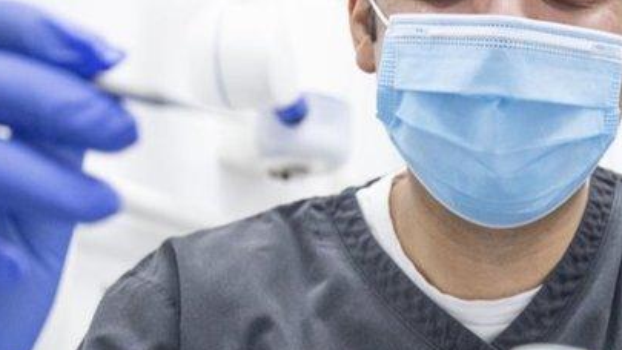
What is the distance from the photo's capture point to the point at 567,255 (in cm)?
114

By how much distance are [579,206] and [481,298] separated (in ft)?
0.57

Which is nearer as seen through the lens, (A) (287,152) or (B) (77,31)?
(B) (77,31)

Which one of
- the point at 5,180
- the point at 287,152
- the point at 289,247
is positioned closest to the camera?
the point at 5,180

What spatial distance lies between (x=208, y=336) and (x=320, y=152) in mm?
767

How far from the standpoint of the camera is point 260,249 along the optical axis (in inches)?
48.8

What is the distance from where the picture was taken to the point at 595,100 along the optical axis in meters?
1.03

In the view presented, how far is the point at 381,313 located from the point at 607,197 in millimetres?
322

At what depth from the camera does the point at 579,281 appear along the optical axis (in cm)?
113

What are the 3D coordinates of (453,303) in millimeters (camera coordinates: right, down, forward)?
(159, 144, 1126)

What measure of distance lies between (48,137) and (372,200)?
0.62m

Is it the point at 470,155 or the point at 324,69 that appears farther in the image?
the point at 324,69

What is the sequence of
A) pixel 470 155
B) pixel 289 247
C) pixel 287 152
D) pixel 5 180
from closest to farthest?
pixel 5 180, pixel 470 155, pixel 289 247, pixel 287 152

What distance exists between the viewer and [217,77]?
5.50ft

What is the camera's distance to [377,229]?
1215 mm

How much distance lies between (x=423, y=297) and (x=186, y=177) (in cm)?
85

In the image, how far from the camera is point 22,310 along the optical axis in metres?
0.74

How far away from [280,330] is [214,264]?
0.12m

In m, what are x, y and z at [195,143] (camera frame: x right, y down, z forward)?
(-0.21, -0.06, 1.92)

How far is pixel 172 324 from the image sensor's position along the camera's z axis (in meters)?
1.17

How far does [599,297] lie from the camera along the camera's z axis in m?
1.11

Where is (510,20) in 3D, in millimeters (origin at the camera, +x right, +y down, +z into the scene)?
(202, -158, 1015)
